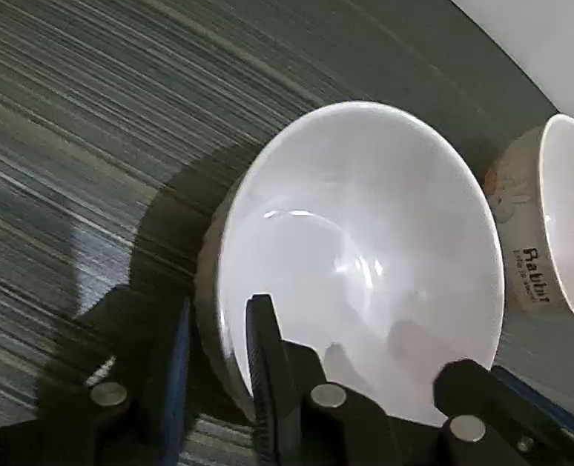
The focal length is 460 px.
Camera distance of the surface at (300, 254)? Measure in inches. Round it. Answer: That's 7in.
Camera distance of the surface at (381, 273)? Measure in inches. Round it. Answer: That's 7in.
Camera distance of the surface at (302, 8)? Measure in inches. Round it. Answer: That's 8in.
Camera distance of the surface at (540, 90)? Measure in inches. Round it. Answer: That's 12in.
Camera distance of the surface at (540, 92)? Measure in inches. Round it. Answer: That's 12in.
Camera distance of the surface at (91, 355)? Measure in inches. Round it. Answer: That's 5in.
